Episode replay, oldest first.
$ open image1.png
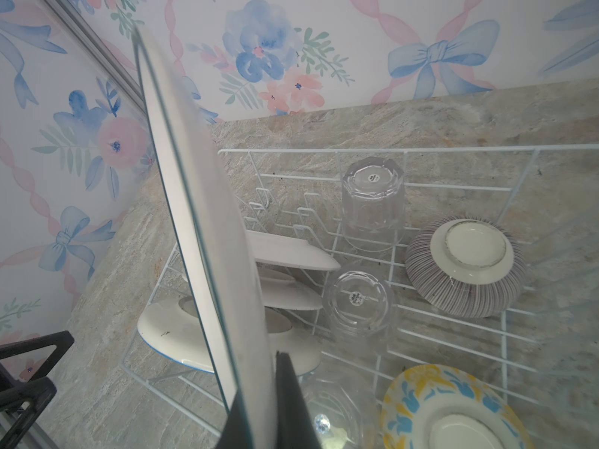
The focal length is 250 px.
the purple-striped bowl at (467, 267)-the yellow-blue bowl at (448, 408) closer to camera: The yellow-blue bowl.
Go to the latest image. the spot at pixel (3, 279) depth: 16.8 in.
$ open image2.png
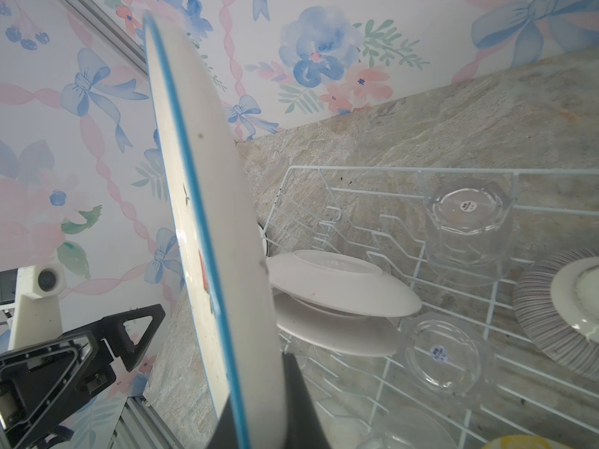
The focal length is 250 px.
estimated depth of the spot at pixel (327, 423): 14.1 in.
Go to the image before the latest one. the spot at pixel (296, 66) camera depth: 19.7 in.
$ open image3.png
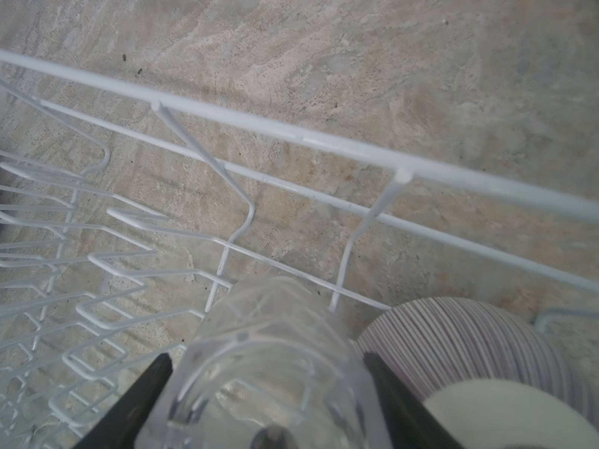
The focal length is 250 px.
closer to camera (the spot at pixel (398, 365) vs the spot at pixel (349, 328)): The spot at pixel (398, 365).
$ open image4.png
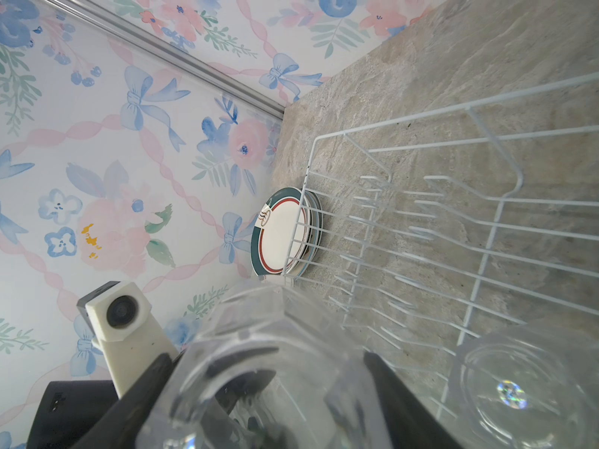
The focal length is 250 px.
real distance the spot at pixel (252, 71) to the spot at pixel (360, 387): 28.1 in.
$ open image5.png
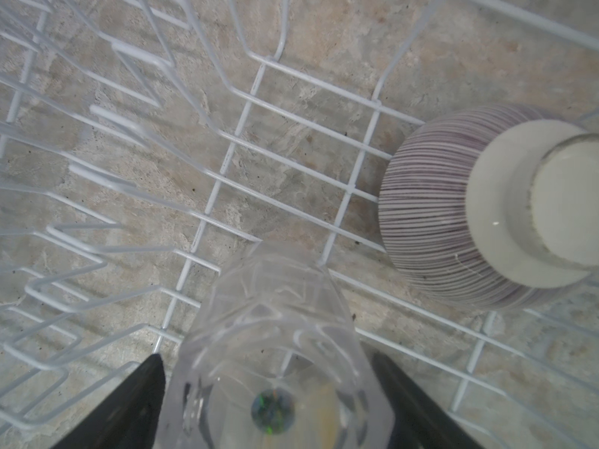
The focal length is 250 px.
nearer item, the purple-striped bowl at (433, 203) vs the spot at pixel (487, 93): The purple-striped bowl at (433, 203).
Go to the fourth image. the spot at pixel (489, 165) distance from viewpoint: 12.3 in.
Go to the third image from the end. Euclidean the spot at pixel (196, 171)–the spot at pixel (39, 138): 7.4 in.
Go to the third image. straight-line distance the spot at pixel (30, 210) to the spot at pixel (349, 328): 12.7 in.
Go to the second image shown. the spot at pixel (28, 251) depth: 16.6 in.
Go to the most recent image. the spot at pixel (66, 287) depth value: 6.7 in.
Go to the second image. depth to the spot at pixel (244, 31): 18.9 in.
